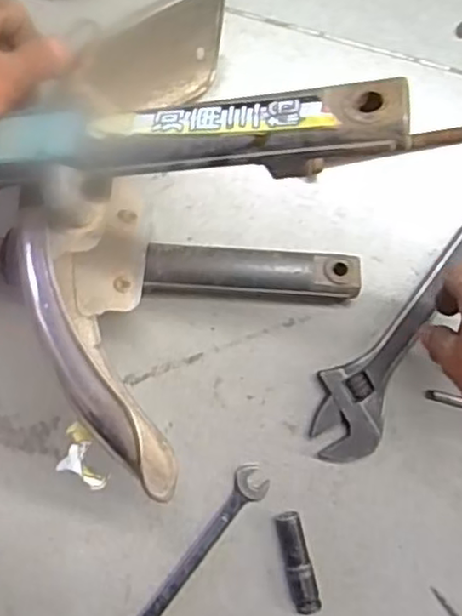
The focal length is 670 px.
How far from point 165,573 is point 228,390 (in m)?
0.165

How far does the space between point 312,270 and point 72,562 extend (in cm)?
32.8

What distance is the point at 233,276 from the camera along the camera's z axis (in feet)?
1.847

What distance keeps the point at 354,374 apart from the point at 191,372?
0.142m

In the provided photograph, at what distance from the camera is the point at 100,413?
1.258 ft

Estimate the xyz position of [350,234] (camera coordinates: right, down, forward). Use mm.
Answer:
(108, -67, 609)

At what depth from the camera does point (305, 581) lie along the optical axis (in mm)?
578

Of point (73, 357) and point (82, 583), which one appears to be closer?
point (73, 357)

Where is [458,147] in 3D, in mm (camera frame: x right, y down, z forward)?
(214, -152, 632)

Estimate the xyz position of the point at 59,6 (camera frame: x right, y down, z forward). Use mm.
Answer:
(-163, -287, 616)

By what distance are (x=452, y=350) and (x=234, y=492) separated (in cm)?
23.1

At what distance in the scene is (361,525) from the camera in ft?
1.970

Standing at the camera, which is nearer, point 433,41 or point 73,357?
point 73,357

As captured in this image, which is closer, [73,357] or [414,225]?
[73,357]

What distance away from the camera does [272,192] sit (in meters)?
0.611

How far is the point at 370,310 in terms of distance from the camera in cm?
60.3

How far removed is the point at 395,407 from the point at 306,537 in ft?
0.445

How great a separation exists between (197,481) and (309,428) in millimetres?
108

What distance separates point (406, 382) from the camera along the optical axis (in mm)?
601

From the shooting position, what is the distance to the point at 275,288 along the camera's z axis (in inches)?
22.37

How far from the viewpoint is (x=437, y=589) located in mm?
597
